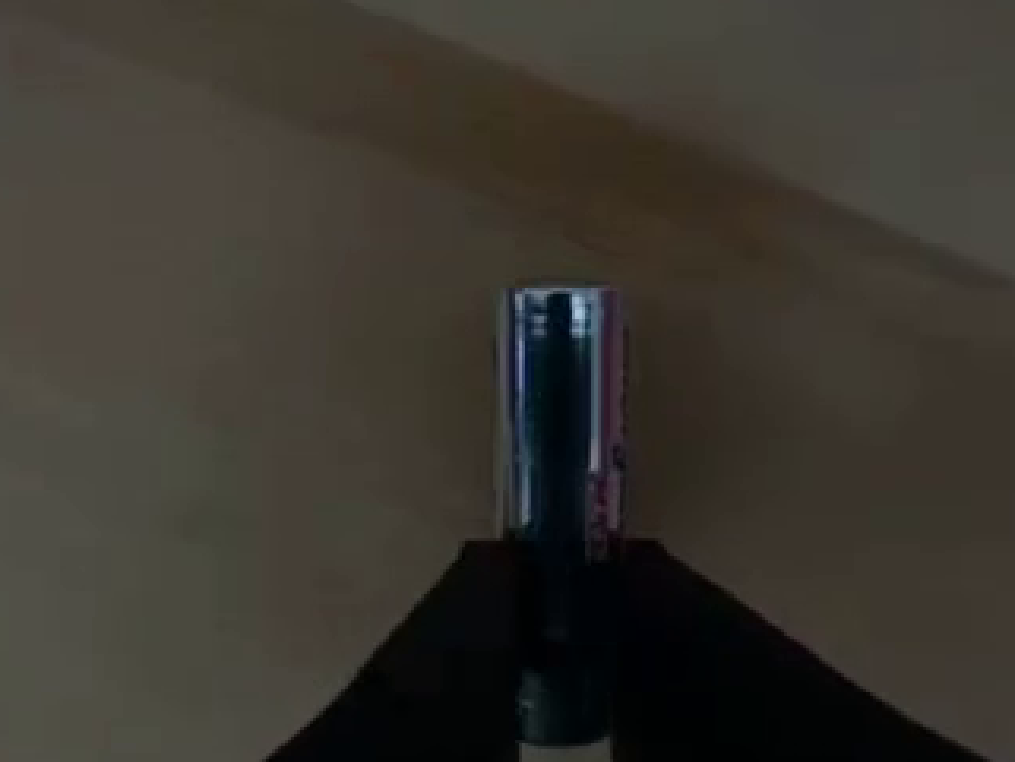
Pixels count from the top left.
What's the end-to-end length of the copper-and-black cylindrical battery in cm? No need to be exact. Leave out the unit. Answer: 4
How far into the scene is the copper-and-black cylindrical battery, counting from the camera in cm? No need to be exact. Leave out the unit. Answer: 9
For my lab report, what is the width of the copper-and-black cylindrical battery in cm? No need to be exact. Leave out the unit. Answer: 1
